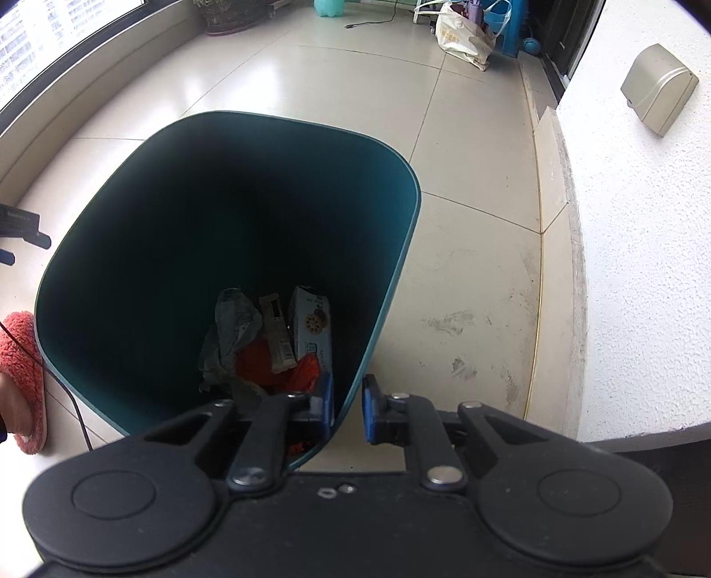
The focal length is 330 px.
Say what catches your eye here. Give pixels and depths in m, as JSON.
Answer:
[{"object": "bin", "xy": [222, 187], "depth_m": 0.276}]

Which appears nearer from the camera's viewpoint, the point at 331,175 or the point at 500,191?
the point at 331,175

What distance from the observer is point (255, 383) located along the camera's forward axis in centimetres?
37.1

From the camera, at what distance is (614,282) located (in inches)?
12.16

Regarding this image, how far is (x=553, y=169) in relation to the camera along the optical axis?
53.3cm

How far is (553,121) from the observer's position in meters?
0.562

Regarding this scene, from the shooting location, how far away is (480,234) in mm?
532

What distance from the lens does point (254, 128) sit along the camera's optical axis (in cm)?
21.9

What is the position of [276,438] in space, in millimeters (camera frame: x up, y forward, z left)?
(-31, 71, 17)

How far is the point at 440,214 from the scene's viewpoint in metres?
0.546

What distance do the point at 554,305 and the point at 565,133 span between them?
41.4cm

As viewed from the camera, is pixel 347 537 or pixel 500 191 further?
pixel 500 191

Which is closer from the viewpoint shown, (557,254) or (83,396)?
(83,396)

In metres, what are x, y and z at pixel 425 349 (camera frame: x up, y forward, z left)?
(-0.064, 0.445, -0.107)

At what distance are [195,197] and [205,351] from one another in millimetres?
193

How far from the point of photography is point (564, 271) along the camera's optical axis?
0.422 m

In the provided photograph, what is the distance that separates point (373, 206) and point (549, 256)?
0.429m

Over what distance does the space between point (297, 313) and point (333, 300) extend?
0.047 m
